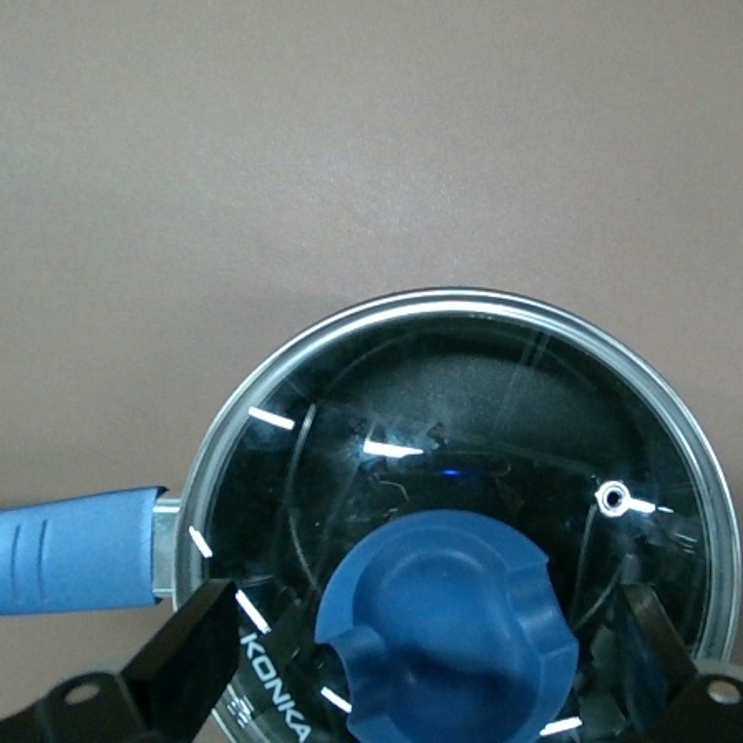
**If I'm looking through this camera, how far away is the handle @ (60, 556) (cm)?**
The depth is 19.9 centimetres.

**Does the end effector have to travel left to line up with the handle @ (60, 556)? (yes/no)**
yes

